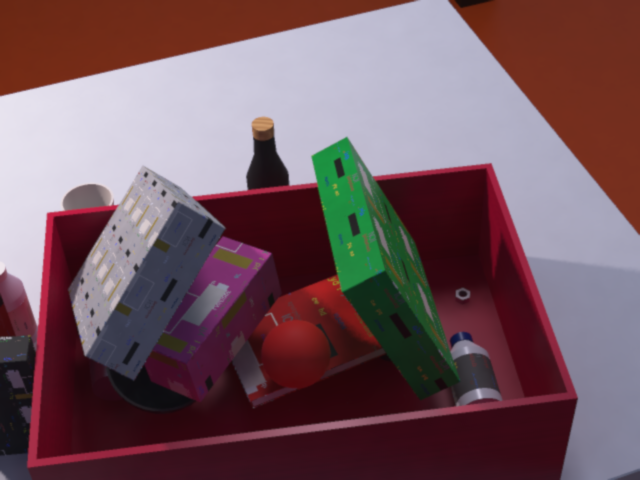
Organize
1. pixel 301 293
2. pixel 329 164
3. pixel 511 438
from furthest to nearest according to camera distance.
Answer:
pixel 301 293 > pixel 329 164 > pixel 511 438

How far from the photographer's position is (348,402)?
1404mm

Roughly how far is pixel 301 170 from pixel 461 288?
353 millimetres

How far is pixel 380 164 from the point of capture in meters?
1.739

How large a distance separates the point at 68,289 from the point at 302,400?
0.343 m

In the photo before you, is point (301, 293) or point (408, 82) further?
point (408, 82)

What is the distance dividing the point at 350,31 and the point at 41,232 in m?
0.705

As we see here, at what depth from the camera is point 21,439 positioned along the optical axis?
1.347 metres

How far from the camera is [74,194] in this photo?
5.219 feet

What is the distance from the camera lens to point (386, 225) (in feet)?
4.371

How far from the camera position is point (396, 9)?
2.055 m

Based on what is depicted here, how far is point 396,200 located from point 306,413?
0.317m

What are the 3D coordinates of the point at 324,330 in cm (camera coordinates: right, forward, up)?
(0.6, 140.6, -11.7)

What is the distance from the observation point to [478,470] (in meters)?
1.268

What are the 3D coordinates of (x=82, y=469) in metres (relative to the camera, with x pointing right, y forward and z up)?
(-0.256, 1.168, -0.247)

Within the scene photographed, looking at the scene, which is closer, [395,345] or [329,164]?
[395,345]

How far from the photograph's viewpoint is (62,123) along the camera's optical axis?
1844mm
